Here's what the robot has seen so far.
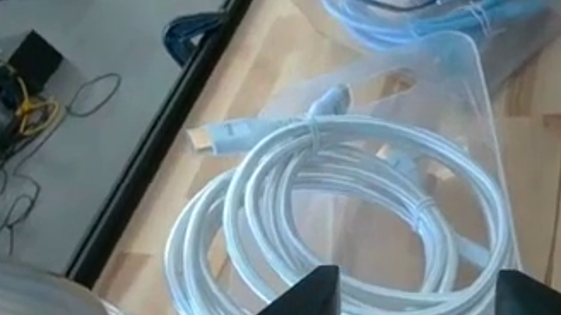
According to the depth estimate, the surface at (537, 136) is 0.3 m from the camera.
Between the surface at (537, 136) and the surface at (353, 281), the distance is 0.2 m.
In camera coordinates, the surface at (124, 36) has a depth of 3.2 m.
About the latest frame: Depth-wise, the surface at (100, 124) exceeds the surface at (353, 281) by 2.4 m.
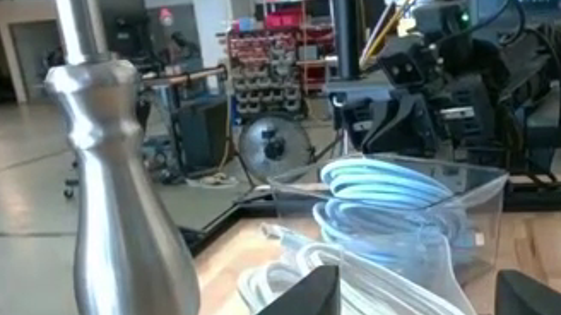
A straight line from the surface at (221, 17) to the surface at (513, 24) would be 4.1 m long.
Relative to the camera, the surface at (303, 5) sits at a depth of 4.4 m.
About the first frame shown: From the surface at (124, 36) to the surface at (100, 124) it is 0.7 m.
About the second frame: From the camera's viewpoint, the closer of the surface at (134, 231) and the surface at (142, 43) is the surface at (134, 231).
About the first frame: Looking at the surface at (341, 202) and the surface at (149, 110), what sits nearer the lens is the surface at (341, 202).
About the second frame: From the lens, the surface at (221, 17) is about 4.6 m away.
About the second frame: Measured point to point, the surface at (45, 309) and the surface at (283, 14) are 2.8 m apart.
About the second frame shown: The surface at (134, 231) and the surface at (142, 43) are 4.3 m apart.
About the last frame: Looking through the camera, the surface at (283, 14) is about 4.4 m away.
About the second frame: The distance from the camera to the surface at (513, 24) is 0.7 m.
